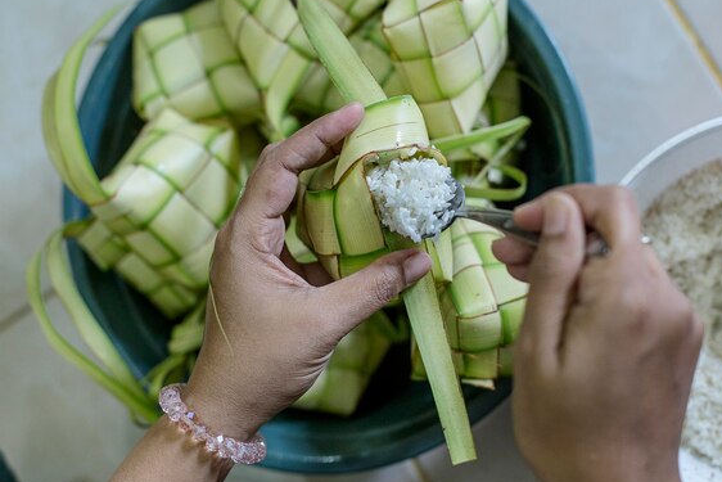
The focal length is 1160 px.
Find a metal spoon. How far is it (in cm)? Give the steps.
Location: (510, 228)
Edges: (449, 207), (649, 243)
Span in pixels = √((649 - 449)² + (243 - 207)²) = 203 px
True span ≈ 10.9 cm
Depth = focal length · true span / span in pixels = 1160 · 10.9 / 203 = 62.3 cm
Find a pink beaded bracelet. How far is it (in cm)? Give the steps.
Location: (204, 433)
Edges: (159, 397), (258, 462)
Span in pixels = √((258 - 159)² + (462 - 397)²) = 118 px
True span ≈ 6.8 cm
Depth = focal length · true span / span in pixels = 1160 · 6.8 / 118 = 66.8 cm
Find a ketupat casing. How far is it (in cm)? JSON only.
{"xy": [356, 196], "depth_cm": 63.2}
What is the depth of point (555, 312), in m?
0.561
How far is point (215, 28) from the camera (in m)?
0.797
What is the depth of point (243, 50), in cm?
76.9
